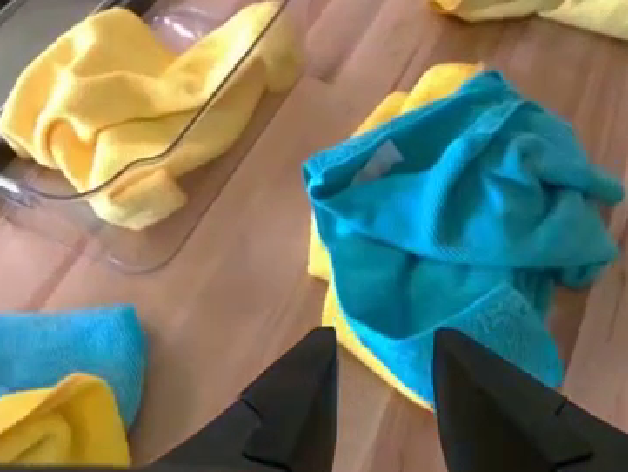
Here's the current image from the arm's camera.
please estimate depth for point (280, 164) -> Roughly 16.0 inches from the viewpoint.
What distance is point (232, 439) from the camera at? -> Estimated at 2.5 inches.
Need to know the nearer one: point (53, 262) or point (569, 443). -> Should be point (569, 443).
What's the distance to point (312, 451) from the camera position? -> Estimated at 2.8 inches.
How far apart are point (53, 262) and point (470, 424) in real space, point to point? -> I'd say 14.0 inches.
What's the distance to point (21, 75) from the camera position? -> Point (21, 75) sits about 15.5 inches away.
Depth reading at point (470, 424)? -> That's 3.2 inches.
